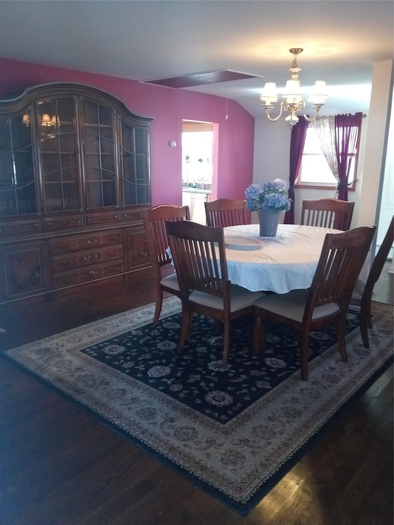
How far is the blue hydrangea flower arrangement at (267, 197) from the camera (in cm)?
321.5
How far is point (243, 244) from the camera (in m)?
3.20
